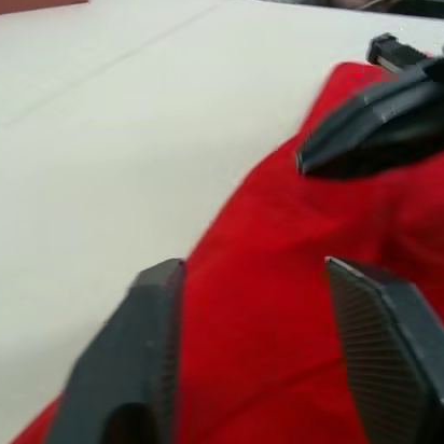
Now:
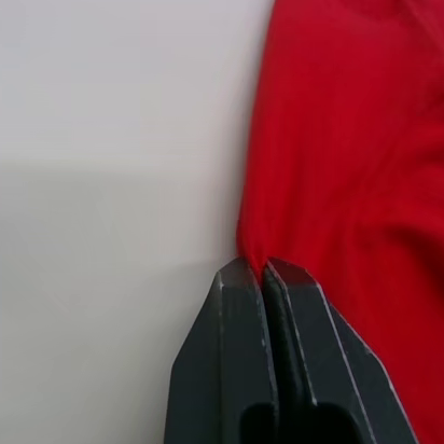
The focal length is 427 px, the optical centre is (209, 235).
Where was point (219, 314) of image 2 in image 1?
on the gripper
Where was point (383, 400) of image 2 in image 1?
on the gripper
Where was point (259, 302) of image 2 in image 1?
on the gripper
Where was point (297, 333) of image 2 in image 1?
on the gripper
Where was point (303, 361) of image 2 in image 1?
on the gripper
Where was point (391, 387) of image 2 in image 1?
on the gripper
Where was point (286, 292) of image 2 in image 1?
on the gripper
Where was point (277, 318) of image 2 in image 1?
on the gripper
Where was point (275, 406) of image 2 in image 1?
on the gripper
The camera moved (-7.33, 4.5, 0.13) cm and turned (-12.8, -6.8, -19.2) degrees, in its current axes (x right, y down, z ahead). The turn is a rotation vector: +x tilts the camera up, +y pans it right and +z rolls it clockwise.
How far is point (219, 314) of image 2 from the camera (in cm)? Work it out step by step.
Same point in image 1: it moves with the camera, so can't triangulate
Estimated depth ≈ 6.8 cm
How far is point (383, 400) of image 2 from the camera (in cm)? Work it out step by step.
Same point in image 1: it moves with the camera, so can't triangulate
Estimated depth ≈ 5.8 cm
